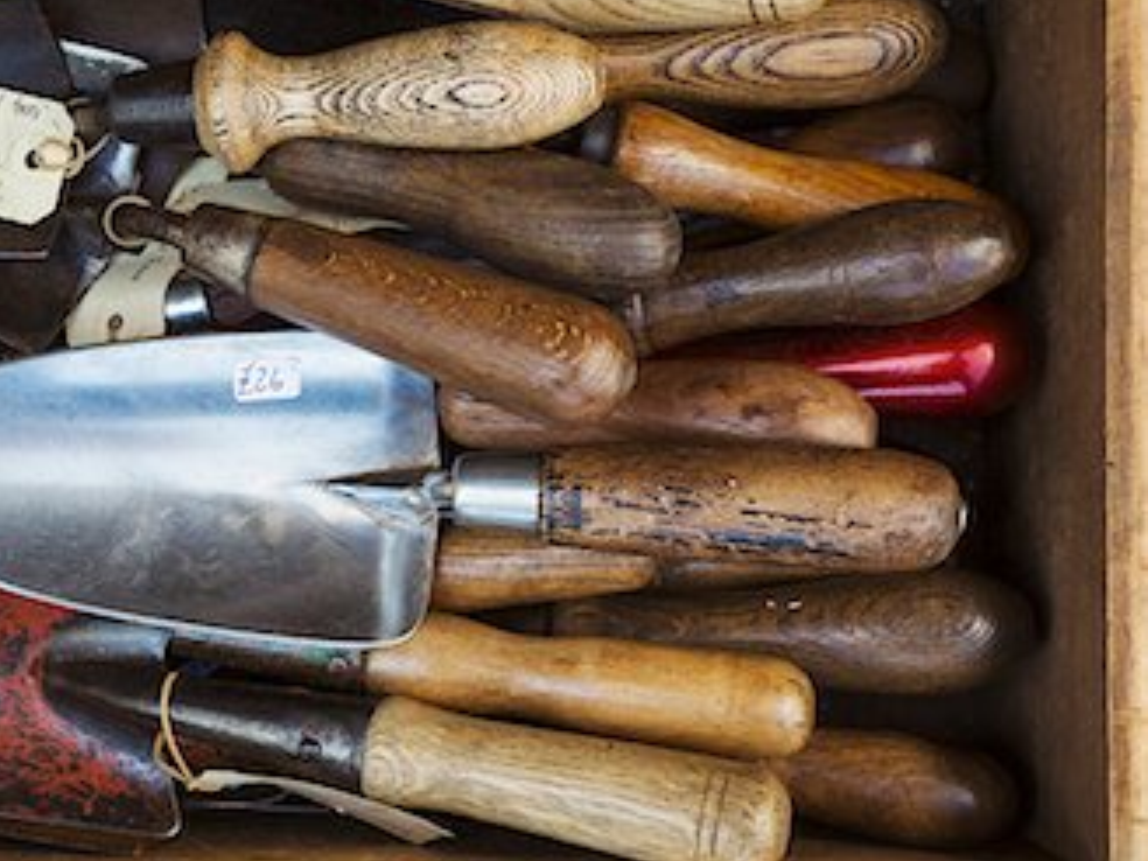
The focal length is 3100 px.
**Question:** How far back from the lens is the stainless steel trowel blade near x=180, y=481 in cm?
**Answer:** 85cm

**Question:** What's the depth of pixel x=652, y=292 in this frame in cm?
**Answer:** 83cm

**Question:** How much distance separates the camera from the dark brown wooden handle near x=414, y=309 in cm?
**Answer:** 80cm

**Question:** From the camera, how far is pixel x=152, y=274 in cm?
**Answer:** 86cm

